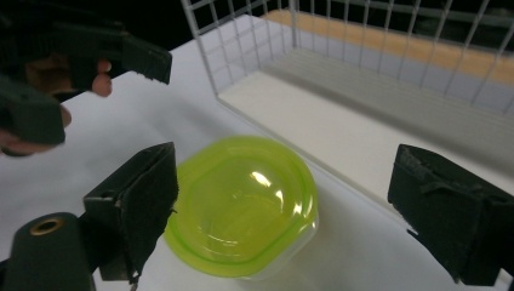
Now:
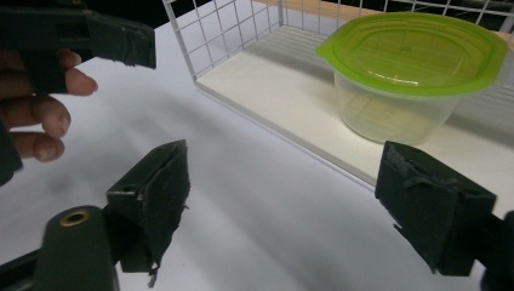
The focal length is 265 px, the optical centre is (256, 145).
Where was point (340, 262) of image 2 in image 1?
[333, 253]
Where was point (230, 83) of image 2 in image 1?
[247, 99]
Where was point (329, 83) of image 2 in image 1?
[333, 101]
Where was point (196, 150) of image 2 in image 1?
hidden
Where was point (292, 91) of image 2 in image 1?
[301, 108]
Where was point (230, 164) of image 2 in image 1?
hidden
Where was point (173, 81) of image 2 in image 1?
[198, 97]
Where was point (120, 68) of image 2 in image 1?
[151, 84]
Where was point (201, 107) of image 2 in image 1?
[222, 120]
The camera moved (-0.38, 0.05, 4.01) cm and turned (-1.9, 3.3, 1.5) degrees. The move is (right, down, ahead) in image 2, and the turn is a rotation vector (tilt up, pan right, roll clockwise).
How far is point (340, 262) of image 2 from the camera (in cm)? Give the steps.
Match in image 1: (333, 253)
Lens distortion: small
With the camera's turn undone = (333, 253) rotated by (1.9, -3.3, -1.5) degrees = (318, 240)
Disparity in x = 318 - 340 = -22 px
Pixels from centre = 318 - 256 = 62 px
Depth = (focal length * move right - pixels from centre * move ahead) / disparity = (265 * (-0.38) - 62 * 4.01) / (-22) = (-100.7 - 248.62) / (-22) = -349.32 / (-22) = 15.9 cm
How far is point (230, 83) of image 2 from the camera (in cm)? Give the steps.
Match in image 1: (247, 99)
Lens distortion: small
With the camera's turn undone = (247, 99) rotated by (1.9, -3.3, -1.5) degrees = (230, 90)
Disparity in y = 90 - 83 = 7 px, too small to triangulate
Depth ≈ 28.5 cm
